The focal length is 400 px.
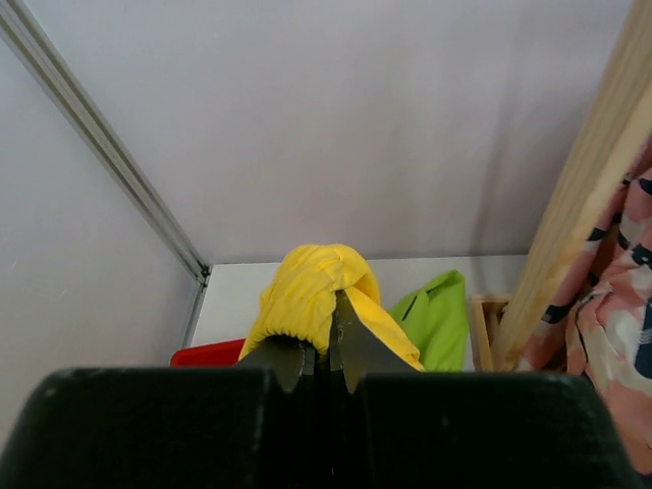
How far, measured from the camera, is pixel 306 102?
0.517m

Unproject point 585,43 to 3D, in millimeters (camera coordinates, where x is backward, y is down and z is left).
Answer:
(-430, -226, -286)

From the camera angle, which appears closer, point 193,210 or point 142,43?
point 142,43

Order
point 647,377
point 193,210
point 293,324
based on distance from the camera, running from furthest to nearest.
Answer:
point 193,210 > point 647,377 > point 293,324

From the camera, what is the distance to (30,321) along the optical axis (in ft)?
1.506

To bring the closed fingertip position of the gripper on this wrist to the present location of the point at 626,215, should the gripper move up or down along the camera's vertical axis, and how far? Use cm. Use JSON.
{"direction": "up", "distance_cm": 4.6}

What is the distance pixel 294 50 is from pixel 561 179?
1.063 feet

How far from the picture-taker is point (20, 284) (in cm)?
44.9

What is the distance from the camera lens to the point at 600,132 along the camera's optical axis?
0.268 m

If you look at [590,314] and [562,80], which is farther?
[562,80]

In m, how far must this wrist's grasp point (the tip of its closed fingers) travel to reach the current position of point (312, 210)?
0.542

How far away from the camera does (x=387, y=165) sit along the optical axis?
59.2 cm

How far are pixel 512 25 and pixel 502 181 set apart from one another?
0.239m

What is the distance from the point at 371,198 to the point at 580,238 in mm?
367

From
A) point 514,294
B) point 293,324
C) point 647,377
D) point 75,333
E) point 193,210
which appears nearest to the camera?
point 293,324

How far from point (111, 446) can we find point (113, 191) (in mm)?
670

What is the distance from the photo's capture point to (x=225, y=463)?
1.11 inches

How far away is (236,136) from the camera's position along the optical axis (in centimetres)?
57.0

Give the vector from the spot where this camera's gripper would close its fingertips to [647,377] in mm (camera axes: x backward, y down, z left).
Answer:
(-168, 90, -264)

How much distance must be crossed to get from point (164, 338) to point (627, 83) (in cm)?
74.6

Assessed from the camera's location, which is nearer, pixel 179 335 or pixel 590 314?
pixel 590 314

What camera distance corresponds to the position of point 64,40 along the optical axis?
1.565 feet

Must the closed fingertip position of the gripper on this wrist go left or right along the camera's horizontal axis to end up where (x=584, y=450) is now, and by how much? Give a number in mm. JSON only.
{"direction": "right", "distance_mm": 21}

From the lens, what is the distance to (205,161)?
61.6 centimetres

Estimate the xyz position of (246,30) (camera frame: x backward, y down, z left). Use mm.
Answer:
(-450, -250, 95)

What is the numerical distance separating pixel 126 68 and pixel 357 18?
30.2 cm

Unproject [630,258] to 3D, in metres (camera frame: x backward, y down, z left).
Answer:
(-0.340, 0.010, -0.266)
